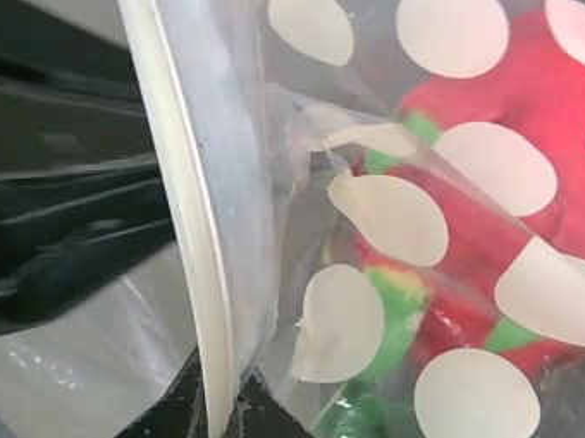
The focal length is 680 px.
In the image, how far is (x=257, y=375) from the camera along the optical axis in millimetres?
121

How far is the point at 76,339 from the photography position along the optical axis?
1.042 ft

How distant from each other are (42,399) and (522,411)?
23.5 cm

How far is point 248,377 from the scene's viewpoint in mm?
117

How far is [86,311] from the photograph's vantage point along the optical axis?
0.318m

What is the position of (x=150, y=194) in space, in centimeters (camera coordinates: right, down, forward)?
(-3.0, -0.5, 14.0)

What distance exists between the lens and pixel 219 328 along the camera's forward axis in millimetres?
111

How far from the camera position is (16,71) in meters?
0.109

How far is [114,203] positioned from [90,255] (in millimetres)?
15

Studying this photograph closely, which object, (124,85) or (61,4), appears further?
(61,4)

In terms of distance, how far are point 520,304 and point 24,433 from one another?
0.251 meters

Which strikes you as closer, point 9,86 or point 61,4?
point 9,86

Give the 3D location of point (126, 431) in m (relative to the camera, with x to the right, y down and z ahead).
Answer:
(-0.023, 0.030, 0.091)

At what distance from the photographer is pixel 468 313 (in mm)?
179

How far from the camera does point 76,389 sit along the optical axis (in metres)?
0.314

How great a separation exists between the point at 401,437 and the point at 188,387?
8.3 centimetres

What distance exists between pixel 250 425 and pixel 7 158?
0.177 ft

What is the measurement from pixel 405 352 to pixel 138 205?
79mm

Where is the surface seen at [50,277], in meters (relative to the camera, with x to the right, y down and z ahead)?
(-0.052, 0.013, 0.141)

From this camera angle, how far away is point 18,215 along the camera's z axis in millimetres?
126
